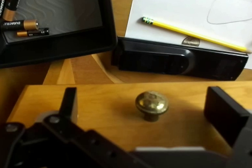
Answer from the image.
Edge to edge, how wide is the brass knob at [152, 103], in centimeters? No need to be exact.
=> 2 cm wide.
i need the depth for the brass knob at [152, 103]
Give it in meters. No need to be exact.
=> It's roughly 0.15 m from the lens.
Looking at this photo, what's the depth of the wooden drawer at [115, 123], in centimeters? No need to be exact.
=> Close to 16 cm.
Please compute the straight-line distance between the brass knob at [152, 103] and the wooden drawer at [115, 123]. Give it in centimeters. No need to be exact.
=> My estimate is 3 cm.
